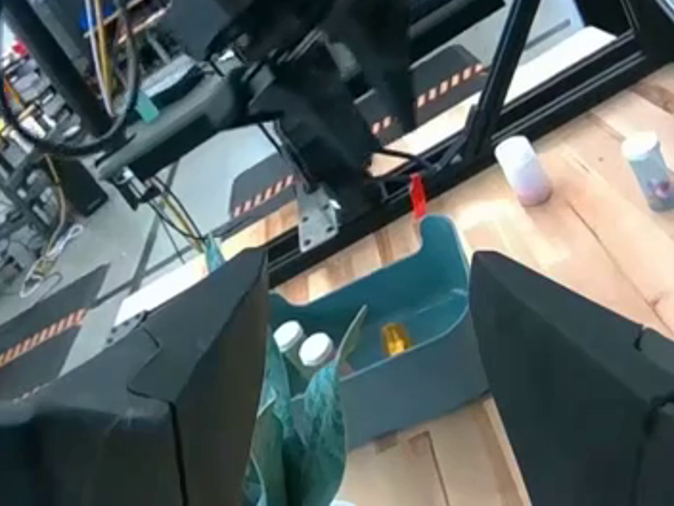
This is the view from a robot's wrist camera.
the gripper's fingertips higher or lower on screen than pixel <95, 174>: Lower.
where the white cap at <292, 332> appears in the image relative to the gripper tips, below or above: Below.
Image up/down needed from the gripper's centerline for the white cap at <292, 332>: Down.
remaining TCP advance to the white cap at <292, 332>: 34 centimeters.
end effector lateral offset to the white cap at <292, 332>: Left 3 centimeters.
